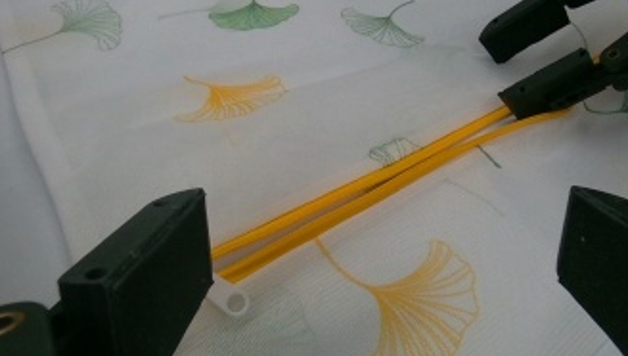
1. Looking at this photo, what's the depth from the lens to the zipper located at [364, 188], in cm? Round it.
The depth is 17 centimeters.
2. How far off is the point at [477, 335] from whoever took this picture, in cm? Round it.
13 centimeters, roughly.
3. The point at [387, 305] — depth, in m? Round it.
I'd say 0.14 meters.
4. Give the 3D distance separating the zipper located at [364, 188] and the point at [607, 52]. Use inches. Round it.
About 5 inches, straight-line.
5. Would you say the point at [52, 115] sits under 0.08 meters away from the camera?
no
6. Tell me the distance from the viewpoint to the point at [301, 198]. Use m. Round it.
Somewhere near 0.16 meters.
